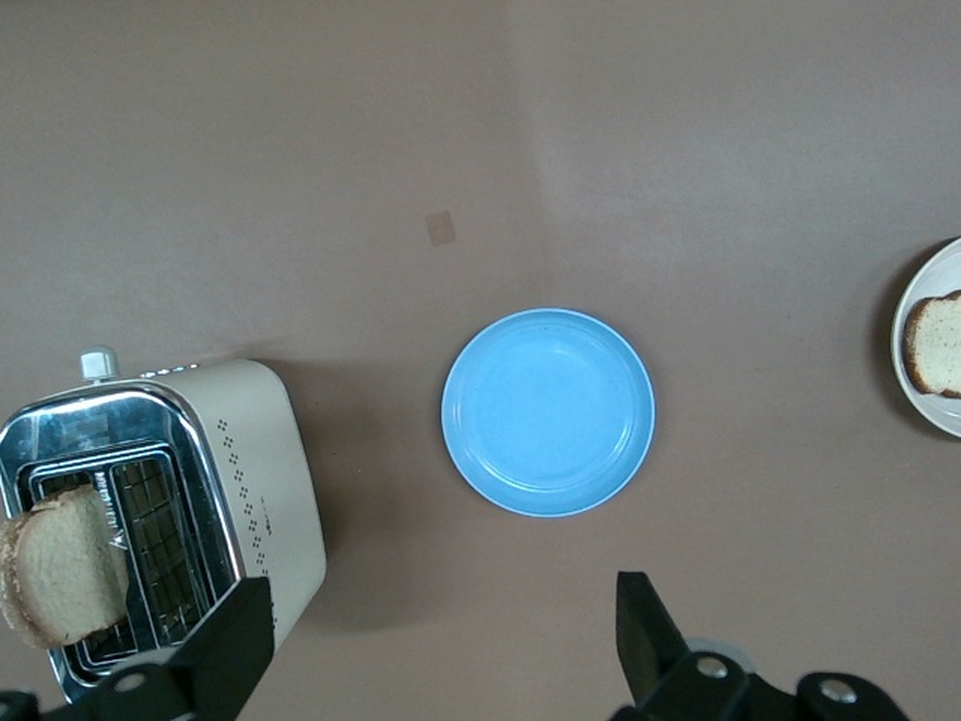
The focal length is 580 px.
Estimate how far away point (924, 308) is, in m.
0.531
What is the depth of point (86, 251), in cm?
56.5
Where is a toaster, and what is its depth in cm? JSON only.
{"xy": [191, 457], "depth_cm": 39.5}
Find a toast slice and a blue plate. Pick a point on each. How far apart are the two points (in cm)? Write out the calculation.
Toast slice: pixel (62, 570), depth ~ 38.6 cm
Blue plate: pixel (548, 394), depth ~ 55.7 cm
Gap in the image plane ~ 36.1 cm
Depth gap = 55.7 - 38.6 = 17.1 cm
Total distance = sqrt(gap in the image plane**2 + depth gap**2) = sqrt(36.1**2 + 17.1**2) = 39.9 cm
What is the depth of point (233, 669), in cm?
12.6
